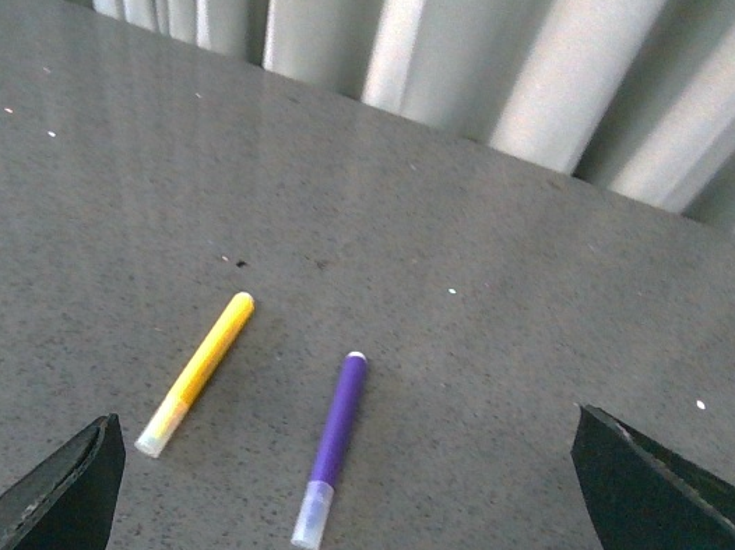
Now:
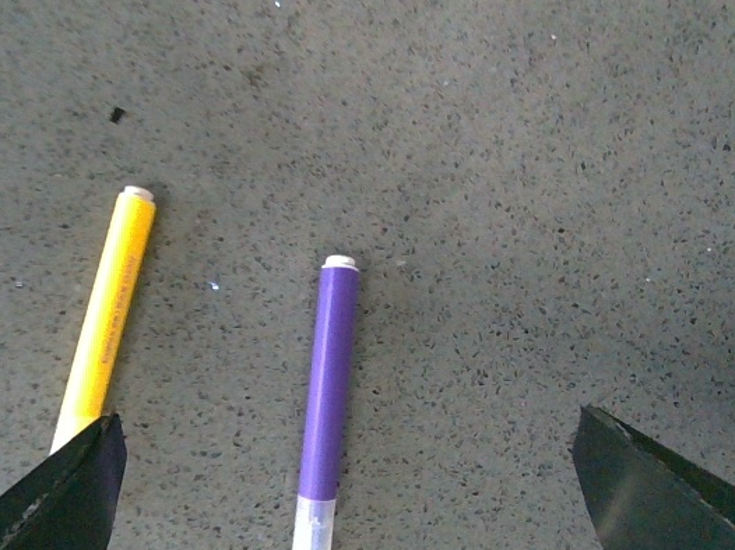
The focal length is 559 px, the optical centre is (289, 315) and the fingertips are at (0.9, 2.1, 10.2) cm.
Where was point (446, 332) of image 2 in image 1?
[414, 413]
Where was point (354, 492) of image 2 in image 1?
[344, 496]
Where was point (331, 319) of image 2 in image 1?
[347, 381]
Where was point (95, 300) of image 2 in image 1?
[205, 344]
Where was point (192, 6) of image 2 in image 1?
[294, 228]
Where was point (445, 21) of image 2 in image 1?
[428, 264]
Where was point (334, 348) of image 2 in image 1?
[346, 398]
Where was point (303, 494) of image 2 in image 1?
[314, 479]
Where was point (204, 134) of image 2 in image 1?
[288, 283]
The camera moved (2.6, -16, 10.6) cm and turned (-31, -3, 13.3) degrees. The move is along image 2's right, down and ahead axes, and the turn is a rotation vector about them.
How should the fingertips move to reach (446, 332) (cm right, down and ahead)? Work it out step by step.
Same point in image 1: (414, 413)
Lens distortion: small
Corrected for the turn = (414, 413) rotated by (31, 3, -13.3) degrees = (439, 62)
Parallax in y = 62 - 332 = -270 px
Pixels from centre = 62 - 315 = -253 px
Depth = (focal length * move down - pixels from centre * move ahead) / parallax = (559 * (-16) - (-253) * 10.6) / (-270) = (-8944 - (-2681.8)) / (-270) = -6262.2 / (-270) = 23.2 cm
Right of the camera = (x - centre x) * depth / focal length = (446 - 289) * 23.2 / 559 = 6.5 cm
Down from the camera = (y - centre y) * depth / focal length = (332 - 315) * 23.2 / 559 = 0.7 cm
From the fingertips = (right, down, depth) - fingertips = (6.5, 0.7, 23.2) - (0.9, 2.1, 10.2) = (5.6, -1.4, 13.0) cm
Between the fingers? no
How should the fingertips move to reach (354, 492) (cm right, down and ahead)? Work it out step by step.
Same point in image 1: (344, 496)
Lens distortion: small
Corrected for the turn = (344, 496) rotated by (31, 3, -13.3) degrees = (377, 167)
Parallax in y = 167 - 492 = -325 px
Pixels from centre = 167 - 315 = -148 px
Depth = (focal length * move down - pixels from centre * move ahead) / parallax = (559 * (-16) - (-148) * 10.6) / (-325) = (-8944 - (-1568.8)) / (-325) = -7375.2 / (-325) = 22.7 cm
Right of the camera = (x - centre x) * depth / focal length = (354 - 289) * 22.7 / 559 = 2.6 cm
Down from the camera = (y - centre y) * depth / focal length = (492 - 315) * 22.7 / 559 = 7.2 cm
From the fingertips = (right, down, depth) - fingertips = (2.6, 7.2, 22.7) - (0.9, 2.1, 10.2) = (1.7, 5.1, 12.5) cm
Between the fingers? no
